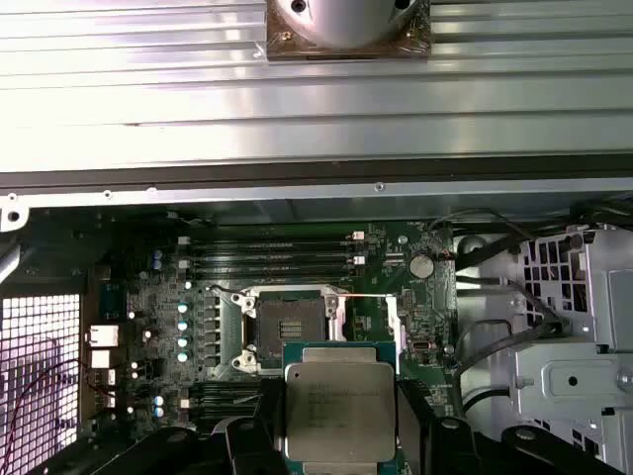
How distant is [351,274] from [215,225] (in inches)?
5.01

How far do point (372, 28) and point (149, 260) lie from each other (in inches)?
11.33

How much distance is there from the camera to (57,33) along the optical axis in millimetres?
386

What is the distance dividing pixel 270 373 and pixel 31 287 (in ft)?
0.607

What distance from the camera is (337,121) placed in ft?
1.235

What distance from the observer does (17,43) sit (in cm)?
38.5

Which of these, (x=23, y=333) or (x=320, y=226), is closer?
(x=23, y=333)

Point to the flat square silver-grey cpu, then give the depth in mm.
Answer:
[339,406], 151 mm

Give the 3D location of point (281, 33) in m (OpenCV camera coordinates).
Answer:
(-0.034, -0.204, 0.378)

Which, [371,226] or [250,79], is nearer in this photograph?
[371,226]

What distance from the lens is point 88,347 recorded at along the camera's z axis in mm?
309

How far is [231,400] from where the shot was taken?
33.1cm

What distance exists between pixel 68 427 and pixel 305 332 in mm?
190

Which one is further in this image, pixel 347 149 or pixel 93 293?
pixel 347 149

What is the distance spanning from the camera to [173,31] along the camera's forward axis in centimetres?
38.8

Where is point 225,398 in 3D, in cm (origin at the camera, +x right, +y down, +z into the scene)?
(-7.8, 13.2, 33.1)

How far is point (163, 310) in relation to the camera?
340mm

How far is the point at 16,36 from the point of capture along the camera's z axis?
385mm
